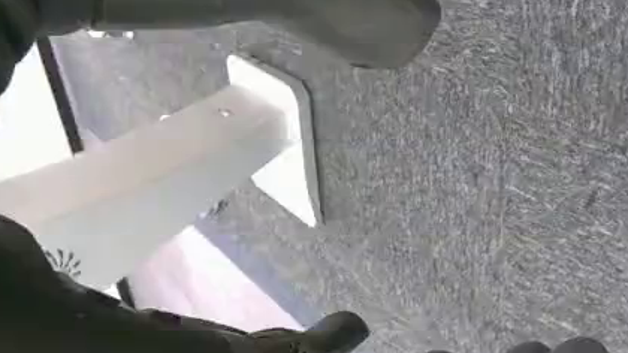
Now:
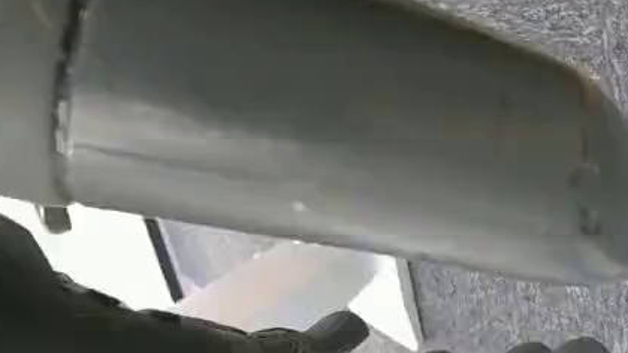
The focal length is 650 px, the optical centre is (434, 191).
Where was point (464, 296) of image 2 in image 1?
[364, 182]
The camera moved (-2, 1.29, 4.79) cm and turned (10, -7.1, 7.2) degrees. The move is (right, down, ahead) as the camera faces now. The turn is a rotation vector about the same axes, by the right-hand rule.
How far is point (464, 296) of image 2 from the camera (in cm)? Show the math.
Same point in image 1: (364, 182)
Lens distortion: small
Without the rotation = (364, 182) rotated by (-10, 7.1, -7.2) degrees = (451, 300)
Parallax in x = 451 - 464 = -13 px
Pixels from centre = 451 - 434 = 17 px
Depth = (focal length · move right - pixels from centre · move ahead) / parallax = (650 · (-2) - 17 · 4.79) / (-13) = (-1300 - 81.43) / (-13) = -1381.43 / (-13) = 106.3 cm
